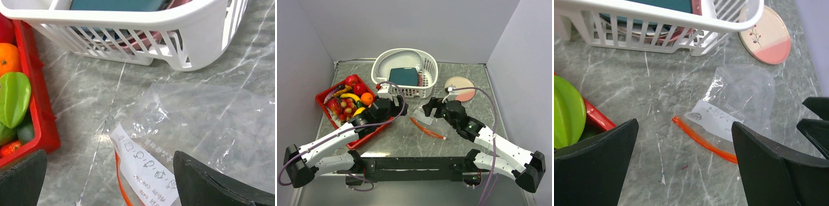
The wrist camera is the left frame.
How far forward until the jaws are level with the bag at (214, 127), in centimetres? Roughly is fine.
13
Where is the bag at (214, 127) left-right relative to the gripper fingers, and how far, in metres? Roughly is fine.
0.15 right
